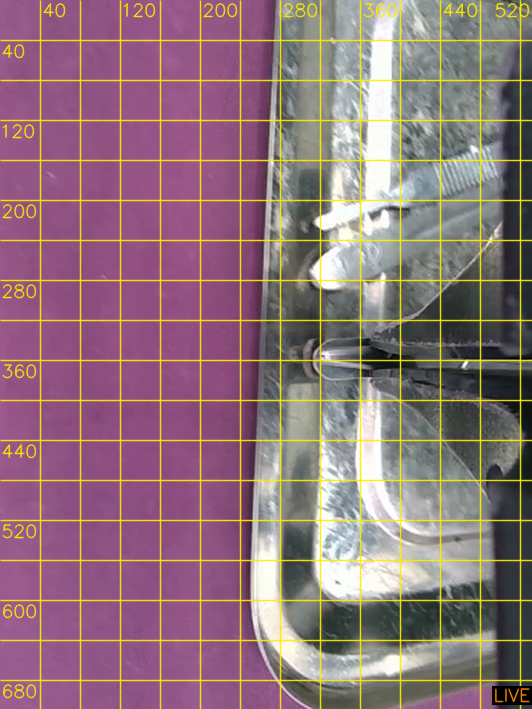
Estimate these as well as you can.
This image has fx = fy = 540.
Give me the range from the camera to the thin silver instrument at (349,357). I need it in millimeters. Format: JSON {"result_mm": 141}
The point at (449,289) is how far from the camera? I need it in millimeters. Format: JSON {"result_mm": 91}
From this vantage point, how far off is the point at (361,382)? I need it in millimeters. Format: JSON {"result_mm": 149}
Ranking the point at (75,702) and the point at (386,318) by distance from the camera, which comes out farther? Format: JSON {"result": "point at (386,318)"}
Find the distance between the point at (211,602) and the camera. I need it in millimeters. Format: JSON {"result_mm": 138}
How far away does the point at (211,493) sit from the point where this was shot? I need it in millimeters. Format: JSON {"result_mm": 137}
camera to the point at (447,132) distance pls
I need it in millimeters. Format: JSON {"result_mm": 159}
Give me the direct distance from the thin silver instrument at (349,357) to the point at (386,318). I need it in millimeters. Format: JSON {"result_mm": 20}
